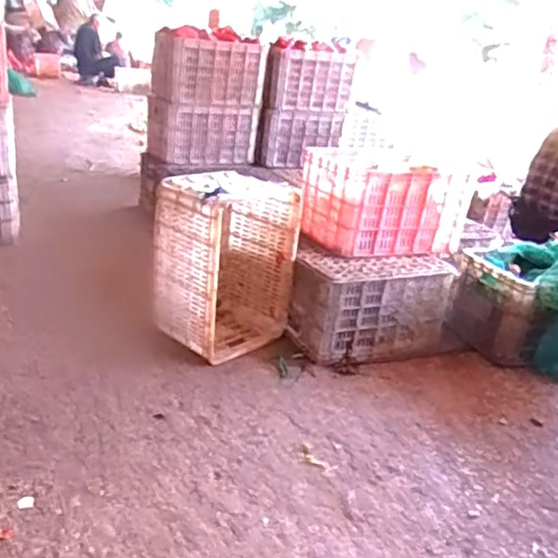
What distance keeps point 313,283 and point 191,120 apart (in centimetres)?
117.6

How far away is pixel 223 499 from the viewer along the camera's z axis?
4.151 feet

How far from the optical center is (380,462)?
146.1 cm

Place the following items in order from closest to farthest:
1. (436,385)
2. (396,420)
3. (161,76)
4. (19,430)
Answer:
(19,430), (396,420), (436,385), (161,76)

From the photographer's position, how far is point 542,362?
6.656 ft

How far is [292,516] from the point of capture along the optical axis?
4.101 feet

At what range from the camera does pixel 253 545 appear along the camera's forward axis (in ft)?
3.804

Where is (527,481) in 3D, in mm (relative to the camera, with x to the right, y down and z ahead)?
(597, 489, 1489)

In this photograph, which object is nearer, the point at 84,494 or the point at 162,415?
the point at 84,494

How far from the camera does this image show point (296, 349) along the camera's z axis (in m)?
1.896

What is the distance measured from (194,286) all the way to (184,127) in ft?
3.992

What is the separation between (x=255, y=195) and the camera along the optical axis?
5.866ft

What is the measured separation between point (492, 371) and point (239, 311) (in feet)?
2.720

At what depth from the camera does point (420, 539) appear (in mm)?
1246

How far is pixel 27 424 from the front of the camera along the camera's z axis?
54.85 inches

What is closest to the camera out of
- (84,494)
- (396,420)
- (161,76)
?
(84,494)

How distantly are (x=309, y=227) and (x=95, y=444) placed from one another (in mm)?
1009

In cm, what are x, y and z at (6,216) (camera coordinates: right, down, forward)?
(-105.8, -24.4, 235.2)

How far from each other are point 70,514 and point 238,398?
0.557 metres

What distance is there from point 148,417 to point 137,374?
200 mm

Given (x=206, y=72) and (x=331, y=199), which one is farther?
(x=206, y=72)

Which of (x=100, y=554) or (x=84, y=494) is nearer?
(x=100, y=554)

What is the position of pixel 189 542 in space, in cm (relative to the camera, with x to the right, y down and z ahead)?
(-17.4, 51.3, 115.3)
